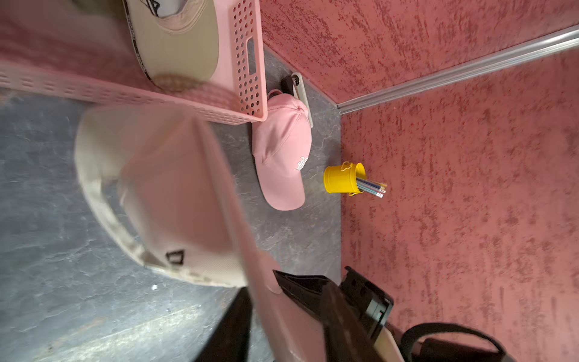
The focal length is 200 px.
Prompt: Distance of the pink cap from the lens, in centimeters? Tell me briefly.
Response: That's 44.3 cm.

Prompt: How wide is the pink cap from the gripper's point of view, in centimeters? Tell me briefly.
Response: About 12.9 cm.

